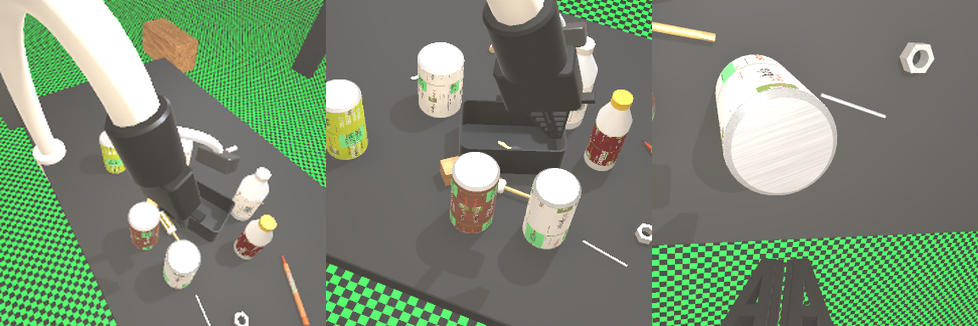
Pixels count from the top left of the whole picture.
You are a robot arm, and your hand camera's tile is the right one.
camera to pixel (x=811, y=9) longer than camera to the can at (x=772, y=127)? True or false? true
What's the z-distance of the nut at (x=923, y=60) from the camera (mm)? 321 mm
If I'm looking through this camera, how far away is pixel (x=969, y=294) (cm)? 167.5 cm
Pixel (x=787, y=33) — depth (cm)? 28.2 cm
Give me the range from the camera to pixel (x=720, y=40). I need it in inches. 10.6 in
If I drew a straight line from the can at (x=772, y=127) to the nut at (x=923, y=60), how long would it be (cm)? 20.3 cm
